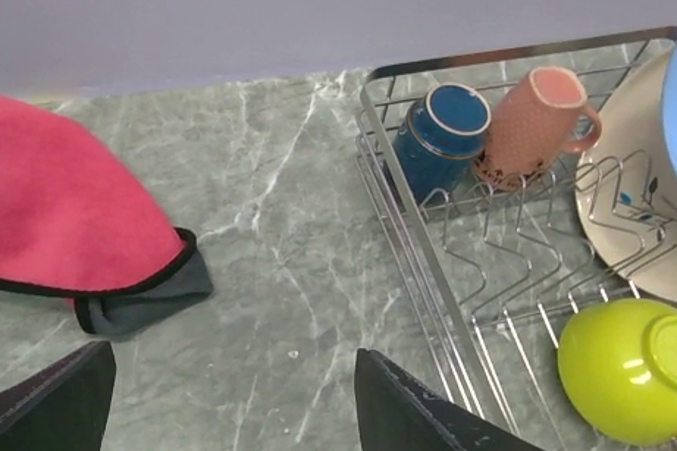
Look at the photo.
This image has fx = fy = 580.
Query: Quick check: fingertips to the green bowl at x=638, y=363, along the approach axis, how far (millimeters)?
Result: approximately 131mm
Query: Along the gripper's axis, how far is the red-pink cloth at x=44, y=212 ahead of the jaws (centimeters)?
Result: approximately 23.9cm
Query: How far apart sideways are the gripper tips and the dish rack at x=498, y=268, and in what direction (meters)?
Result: 0.213m right
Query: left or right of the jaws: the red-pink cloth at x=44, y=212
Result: left
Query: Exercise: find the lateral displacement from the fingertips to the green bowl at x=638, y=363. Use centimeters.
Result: 26.5cm right
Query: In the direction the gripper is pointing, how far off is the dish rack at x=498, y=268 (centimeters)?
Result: approximately 25.4cm
